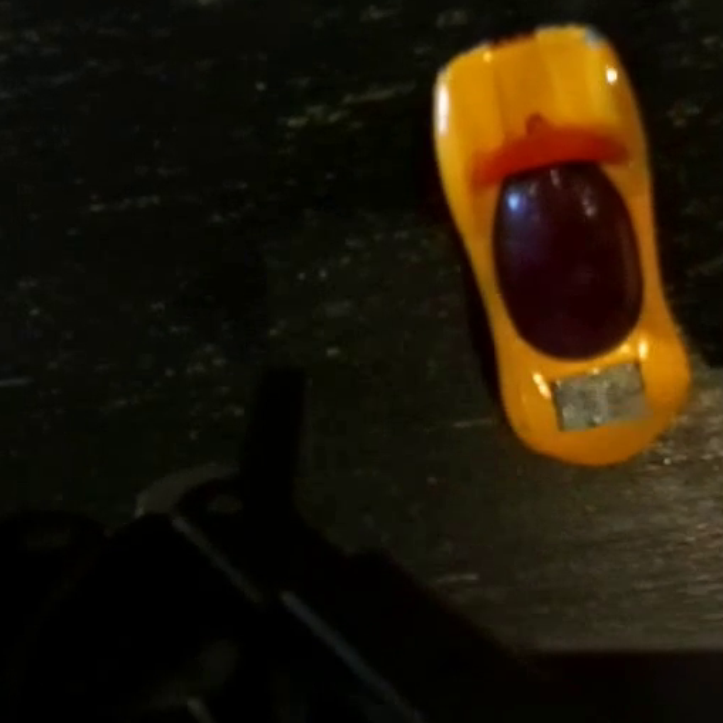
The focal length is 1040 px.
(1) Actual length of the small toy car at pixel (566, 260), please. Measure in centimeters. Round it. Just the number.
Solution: 7
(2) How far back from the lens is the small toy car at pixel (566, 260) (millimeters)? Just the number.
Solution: 156
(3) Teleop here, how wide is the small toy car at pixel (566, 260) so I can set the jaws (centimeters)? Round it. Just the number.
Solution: 3
